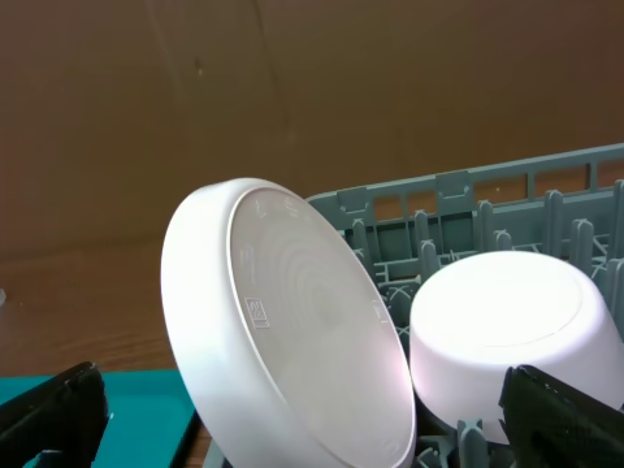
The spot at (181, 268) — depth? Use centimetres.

16.2cm.

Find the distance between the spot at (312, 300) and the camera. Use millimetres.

207mm.

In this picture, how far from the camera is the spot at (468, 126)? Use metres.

0.552m.

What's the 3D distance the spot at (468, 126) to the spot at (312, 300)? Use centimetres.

43.7cm.

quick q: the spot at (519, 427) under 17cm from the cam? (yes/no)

Yes.

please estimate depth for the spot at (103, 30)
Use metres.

0.564m.

